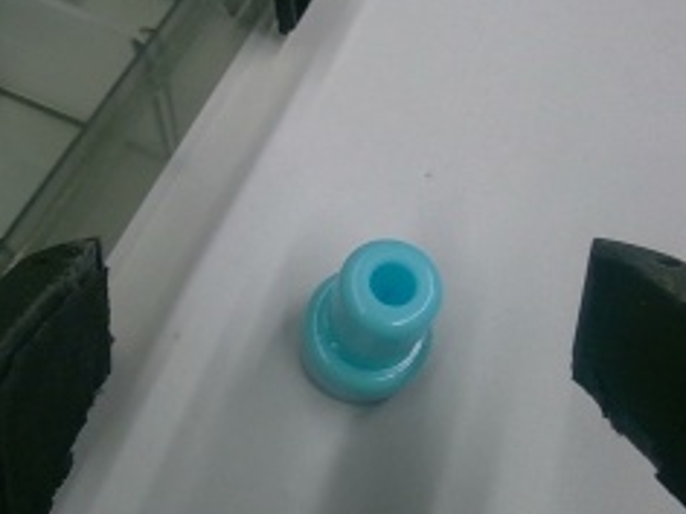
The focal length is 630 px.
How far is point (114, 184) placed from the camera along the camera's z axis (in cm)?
12.4

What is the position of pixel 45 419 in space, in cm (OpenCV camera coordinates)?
(-3.5, 1.9, 7.3)

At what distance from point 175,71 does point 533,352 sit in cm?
10.0

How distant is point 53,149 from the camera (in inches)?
5.82

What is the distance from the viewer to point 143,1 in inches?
6.68

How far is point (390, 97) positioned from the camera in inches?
6.69

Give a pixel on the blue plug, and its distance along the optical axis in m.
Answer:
(370,317), 0.105 m

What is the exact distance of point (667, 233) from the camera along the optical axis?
6.45 inches

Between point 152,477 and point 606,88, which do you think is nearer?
point 152,477

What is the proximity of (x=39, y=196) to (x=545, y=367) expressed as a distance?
11.1 centimetres

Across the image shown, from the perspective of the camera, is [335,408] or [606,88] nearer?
[335,408]

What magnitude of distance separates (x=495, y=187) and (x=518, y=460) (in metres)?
0.066

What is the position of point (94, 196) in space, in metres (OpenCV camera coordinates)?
(-0.048, -0.012, 0.117)

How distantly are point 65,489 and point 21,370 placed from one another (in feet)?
0.222

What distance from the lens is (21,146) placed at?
0.482ft

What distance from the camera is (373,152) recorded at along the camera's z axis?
16.2 cm

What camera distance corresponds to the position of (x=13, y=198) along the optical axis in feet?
0.464

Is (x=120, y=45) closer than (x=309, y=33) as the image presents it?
Yes
